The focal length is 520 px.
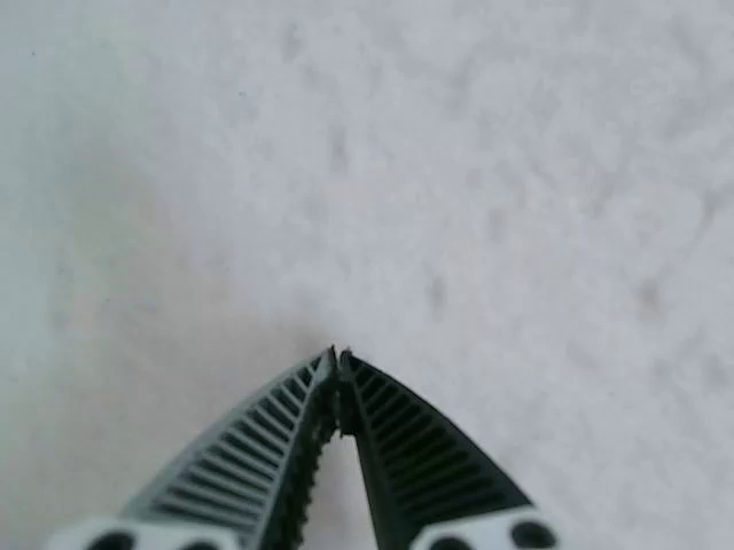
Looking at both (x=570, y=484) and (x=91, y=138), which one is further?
(x=91, y=138)

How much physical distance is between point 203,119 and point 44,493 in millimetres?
107

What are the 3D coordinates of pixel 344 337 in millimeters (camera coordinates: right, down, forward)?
(-3, 17, 129)

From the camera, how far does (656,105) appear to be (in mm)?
124

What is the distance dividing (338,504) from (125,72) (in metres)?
0.13

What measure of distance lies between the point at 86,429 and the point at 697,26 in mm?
182

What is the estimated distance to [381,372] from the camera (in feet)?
0.36

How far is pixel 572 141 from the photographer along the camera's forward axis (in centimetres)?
12.6

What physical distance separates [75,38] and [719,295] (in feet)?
0.58

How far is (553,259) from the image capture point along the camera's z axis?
12.5 cm

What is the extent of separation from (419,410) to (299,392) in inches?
0.99

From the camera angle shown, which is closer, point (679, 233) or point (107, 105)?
point (679, 233)

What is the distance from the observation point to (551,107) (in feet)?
0.42

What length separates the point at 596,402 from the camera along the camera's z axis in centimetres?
12.1

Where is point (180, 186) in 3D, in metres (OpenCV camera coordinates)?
(-0.046, -0.022, 0.138)

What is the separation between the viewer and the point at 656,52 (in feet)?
0.41

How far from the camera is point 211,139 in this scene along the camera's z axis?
5.43 inches

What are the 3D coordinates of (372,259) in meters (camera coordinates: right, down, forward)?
(0.004, -0.002, 0.130)

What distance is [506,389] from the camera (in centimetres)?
12.4

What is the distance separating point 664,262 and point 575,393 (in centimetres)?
3.7
